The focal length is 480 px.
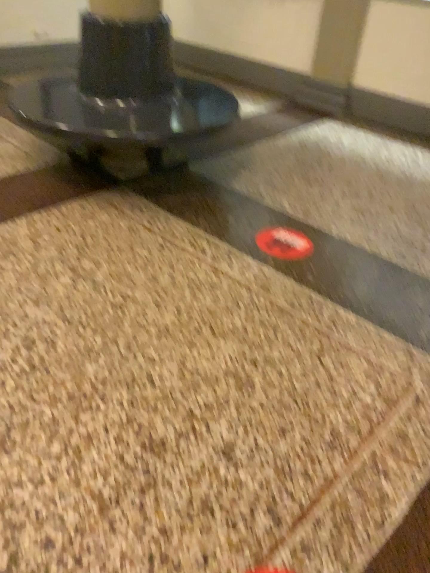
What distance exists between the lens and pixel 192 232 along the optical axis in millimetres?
2512

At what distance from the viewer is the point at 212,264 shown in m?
2.29

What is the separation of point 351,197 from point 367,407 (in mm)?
1738

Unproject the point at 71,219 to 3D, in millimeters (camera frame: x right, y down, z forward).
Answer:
(-755, -323, 2527)

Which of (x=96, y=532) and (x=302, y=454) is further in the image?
(x=302, y=454)

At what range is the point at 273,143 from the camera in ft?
12.4

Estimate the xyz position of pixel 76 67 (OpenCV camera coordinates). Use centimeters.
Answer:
(-99, -152, 341)

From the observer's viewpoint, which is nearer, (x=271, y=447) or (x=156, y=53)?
(x=271, y=447)

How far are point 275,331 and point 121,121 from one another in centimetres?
141

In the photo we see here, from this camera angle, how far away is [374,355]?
183 centimetres

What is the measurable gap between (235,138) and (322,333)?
90.4 inches

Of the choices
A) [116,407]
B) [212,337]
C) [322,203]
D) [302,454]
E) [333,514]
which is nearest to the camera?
[333,514]

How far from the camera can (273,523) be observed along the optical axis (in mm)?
1271

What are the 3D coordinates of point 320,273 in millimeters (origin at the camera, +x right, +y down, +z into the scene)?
(507, -35, 2279)

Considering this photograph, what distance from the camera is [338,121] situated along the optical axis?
438 cm

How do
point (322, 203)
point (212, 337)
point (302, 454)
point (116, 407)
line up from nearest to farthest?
point (302, 454)
point (116, 407)
point (212, 337)
point (322, 203)

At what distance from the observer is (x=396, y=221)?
2.79 meters

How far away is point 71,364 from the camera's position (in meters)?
1.68

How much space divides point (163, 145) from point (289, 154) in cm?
137

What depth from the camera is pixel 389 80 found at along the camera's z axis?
13.5 ft

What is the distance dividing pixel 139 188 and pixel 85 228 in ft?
1.87

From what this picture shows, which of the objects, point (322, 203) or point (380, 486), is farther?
point (322, 203)

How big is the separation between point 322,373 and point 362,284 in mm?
658
